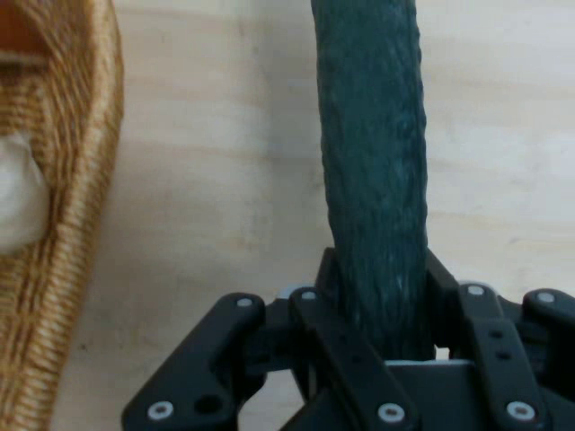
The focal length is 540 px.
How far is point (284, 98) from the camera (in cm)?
28.1
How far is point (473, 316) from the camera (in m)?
0.130
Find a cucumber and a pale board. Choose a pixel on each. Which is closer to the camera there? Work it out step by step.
Cucumber: at (376, 179), depth ≈ 16.4 cm
Pale board: at (225, 224), depth ≈ 26.3 cm
Depths: 16.4 < 26.3
Closer to the camera: cucumber
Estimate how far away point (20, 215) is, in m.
0.214
